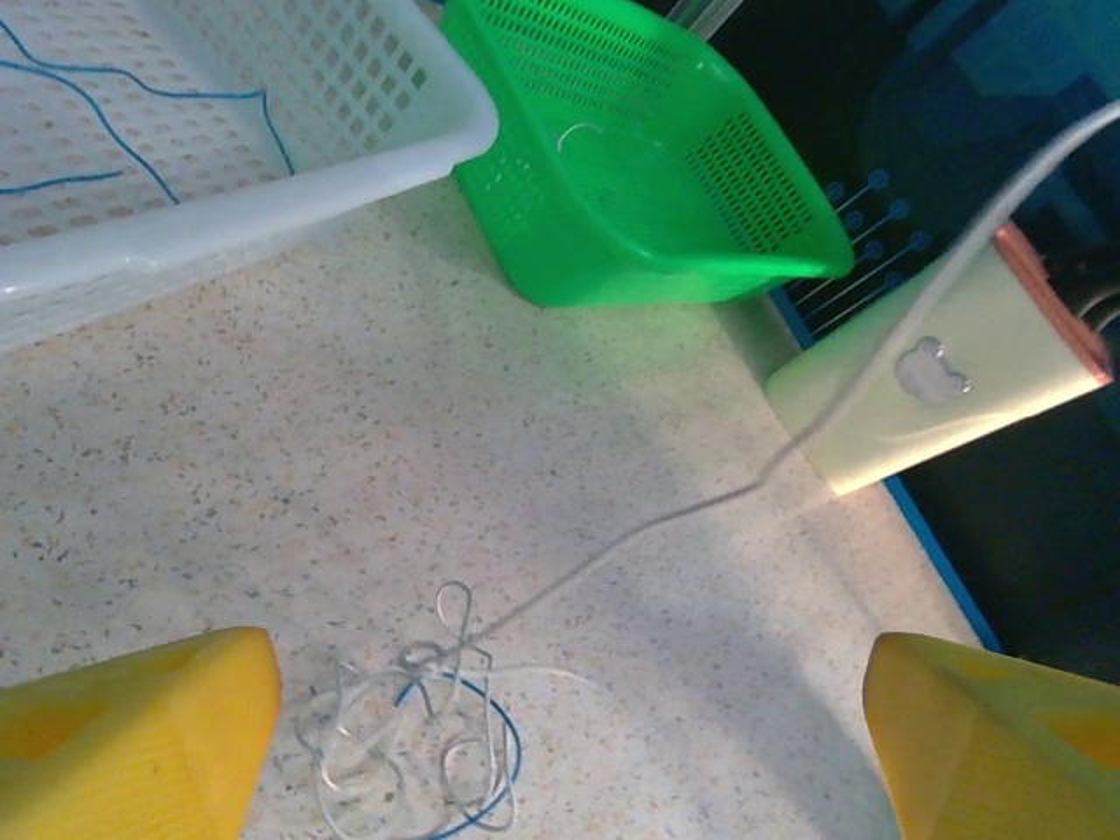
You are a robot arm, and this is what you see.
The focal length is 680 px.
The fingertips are 189 millimetres off the table.
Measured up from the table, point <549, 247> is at 51 millimetres.
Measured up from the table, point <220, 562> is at 0 millimetres.
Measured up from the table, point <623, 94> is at 37 millimetres.
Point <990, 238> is 198 millimetres above the table.
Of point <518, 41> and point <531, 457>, point <531, 457> is lower.
